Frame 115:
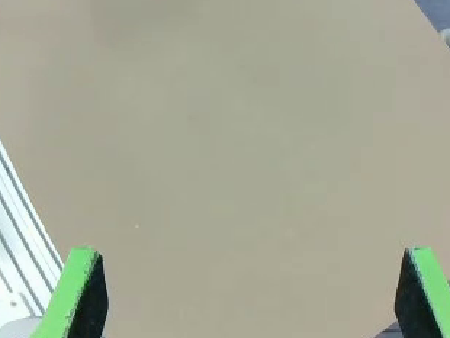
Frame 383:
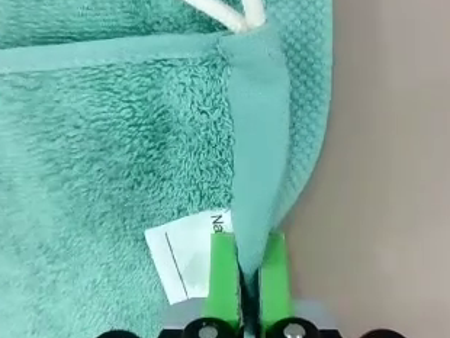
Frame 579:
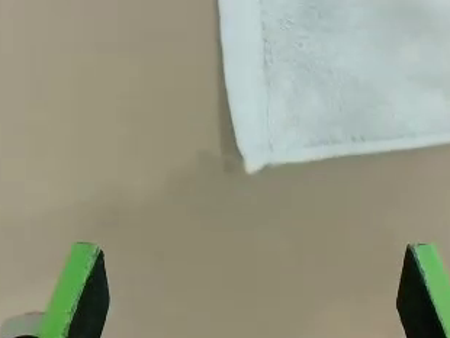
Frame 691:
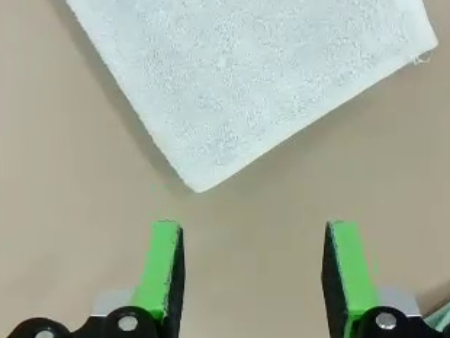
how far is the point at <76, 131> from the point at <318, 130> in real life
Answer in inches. 5 in
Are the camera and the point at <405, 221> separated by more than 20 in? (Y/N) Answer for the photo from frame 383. N
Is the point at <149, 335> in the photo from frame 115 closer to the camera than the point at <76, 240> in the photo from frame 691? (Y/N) N
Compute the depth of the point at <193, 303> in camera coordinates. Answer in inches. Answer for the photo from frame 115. 25 in
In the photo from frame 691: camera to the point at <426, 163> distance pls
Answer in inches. 12 in
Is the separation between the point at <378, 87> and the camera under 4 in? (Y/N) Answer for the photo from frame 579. N
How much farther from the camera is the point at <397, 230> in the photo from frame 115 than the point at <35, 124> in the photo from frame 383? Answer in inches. 20 in
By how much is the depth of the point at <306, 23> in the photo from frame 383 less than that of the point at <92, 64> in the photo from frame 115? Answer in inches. 21 in
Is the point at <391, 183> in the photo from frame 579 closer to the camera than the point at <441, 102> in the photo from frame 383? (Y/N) N
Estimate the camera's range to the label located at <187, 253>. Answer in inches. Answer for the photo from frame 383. 6 in
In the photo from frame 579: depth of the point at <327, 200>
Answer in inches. 11 in
